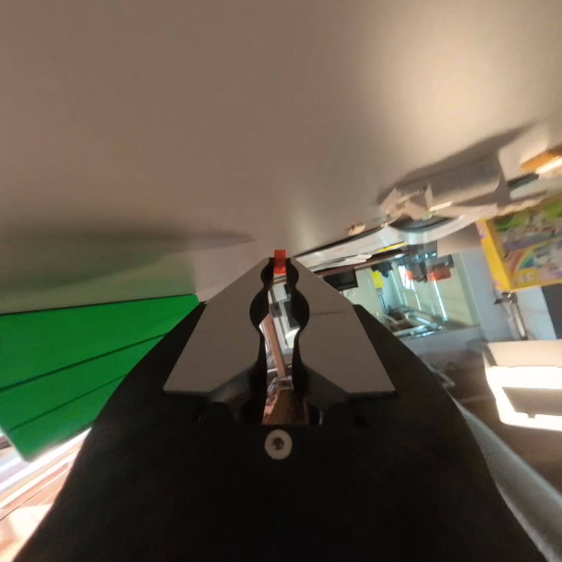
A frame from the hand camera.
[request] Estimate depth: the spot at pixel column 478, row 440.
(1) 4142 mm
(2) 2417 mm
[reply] 2
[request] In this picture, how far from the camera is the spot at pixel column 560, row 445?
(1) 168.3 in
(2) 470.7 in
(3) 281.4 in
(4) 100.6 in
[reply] 4
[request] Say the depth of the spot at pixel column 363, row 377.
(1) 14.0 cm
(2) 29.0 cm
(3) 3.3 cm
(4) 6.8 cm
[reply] 4
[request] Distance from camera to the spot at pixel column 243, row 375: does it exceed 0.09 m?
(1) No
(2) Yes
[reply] 1
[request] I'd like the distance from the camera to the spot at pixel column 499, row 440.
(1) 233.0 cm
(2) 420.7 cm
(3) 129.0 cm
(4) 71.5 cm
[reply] 1
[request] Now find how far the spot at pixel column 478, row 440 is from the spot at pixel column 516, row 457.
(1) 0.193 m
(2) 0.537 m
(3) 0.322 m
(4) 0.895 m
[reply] 3
